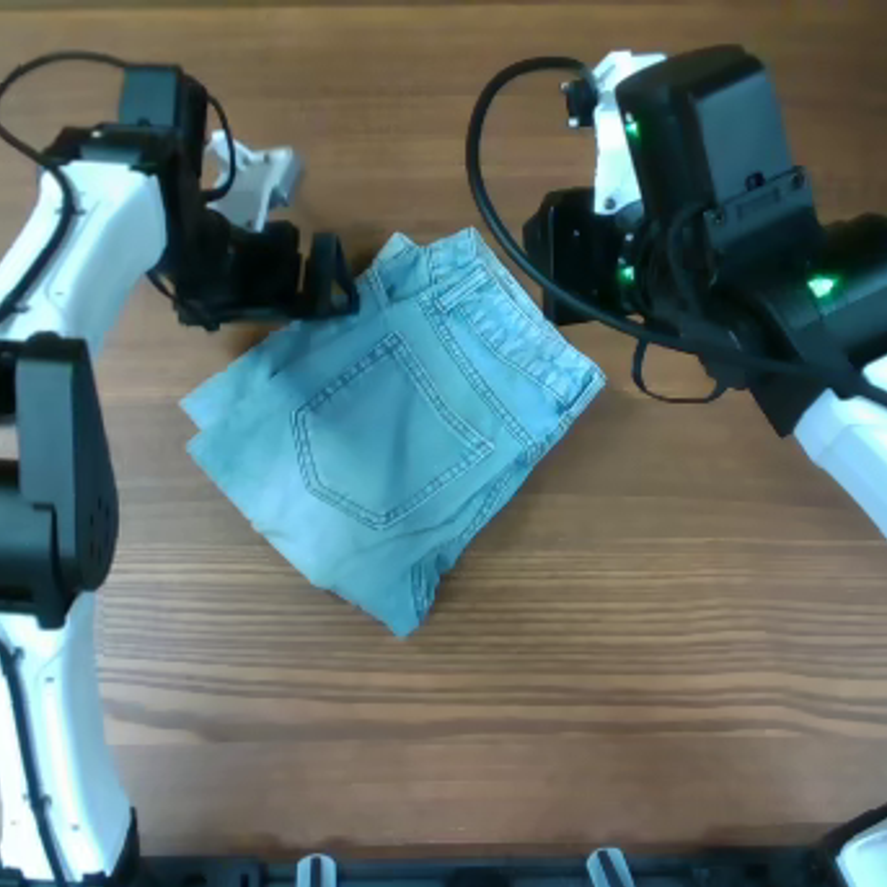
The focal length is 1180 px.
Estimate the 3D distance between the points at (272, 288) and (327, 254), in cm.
4.8
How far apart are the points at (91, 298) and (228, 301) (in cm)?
25.6
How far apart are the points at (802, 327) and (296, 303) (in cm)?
46.7
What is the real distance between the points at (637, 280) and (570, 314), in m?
0.05
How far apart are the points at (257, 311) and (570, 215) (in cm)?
31.3
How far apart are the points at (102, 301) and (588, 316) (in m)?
0.26
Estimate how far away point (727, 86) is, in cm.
47.9
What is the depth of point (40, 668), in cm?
58.4
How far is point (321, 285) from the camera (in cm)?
84.1
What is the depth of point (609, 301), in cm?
62.9
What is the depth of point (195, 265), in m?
0.81
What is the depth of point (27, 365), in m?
0.52
